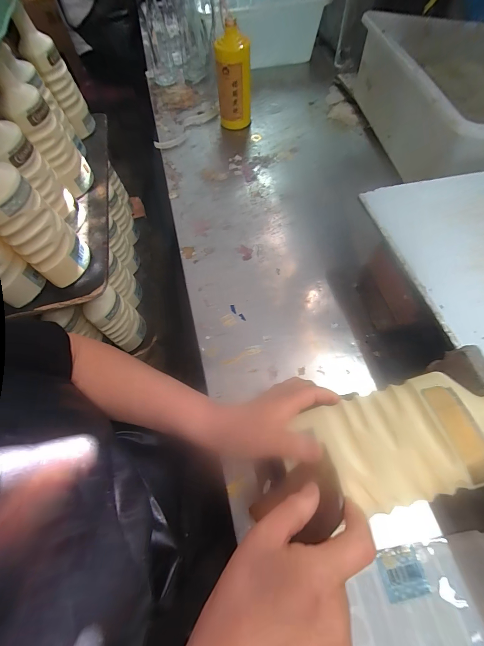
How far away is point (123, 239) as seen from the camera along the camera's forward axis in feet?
2.445

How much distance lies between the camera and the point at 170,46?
0.754m

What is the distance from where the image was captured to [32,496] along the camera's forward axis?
190 mm

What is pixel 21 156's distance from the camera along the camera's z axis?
15.81 inches

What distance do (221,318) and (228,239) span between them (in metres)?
0.175

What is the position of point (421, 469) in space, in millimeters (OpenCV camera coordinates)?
(153, 124, 241)

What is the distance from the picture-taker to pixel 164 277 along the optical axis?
90.4 centimetres

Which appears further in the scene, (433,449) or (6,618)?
(433,449)

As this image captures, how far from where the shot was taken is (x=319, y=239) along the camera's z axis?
1.798 feet

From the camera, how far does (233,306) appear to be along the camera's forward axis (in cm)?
48.1

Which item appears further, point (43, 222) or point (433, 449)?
point (43, 222)

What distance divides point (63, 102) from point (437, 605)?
989mm

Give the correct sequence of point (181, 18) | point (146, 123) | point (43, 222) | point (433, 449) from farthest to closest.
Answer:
point (146, 123) > point (181, 18) > point (43, 222) > point (433, 449)

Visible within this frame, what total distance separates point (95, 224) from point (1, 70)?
0.236m

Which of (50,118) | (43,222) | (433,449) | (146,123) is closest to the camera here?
(433,449)

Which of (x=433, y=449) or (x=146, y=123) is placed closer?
(x=433, y=449)

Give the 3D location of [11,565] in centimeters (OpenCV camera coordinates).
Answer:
(-14.0, 14.6, 17.3)

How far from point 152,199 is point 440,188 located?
1.562 m

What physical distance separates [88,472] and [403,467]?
270 millimetres

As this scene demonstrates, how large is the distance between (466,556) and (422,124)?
0.644 meters

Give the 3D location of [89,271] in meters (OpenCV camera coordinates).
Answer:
(-0.274, -0.093, 0.502)

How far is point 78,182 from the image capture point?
0.555 m

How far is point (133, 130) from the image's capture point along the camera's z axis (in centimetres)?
126.3
